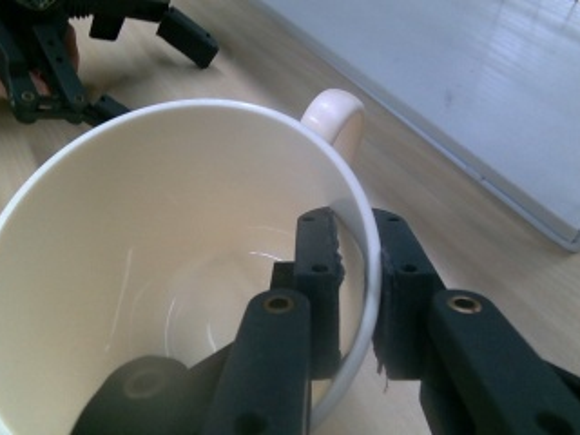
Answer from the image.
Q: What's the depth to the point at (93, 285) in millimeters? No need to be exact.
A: Approx. 131 mm.
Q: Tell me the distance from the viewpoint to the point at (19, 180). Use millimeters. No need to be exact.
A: Approx. 252 mm.
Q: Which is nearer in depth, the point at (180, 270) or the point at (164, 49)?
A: The point at (180, 270).
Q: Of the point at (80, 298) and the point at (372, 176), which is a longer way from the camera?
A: The point at (372, 176).
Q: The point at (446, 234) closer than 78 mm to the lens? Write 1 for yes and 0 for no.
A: 0
